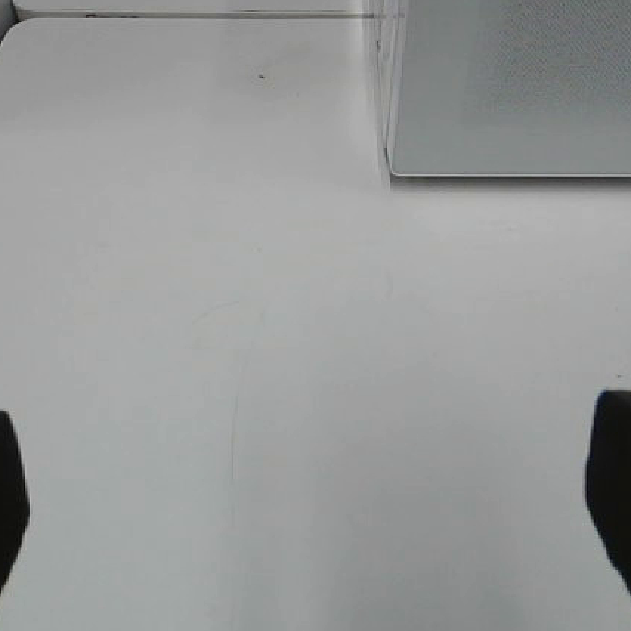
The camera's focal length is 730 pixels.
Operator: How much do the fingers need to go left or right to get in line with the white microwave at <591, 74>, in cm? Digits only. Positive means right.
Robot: 18.3
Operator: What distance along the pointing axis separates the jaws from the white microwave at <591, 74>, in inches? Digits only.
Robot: 14.7
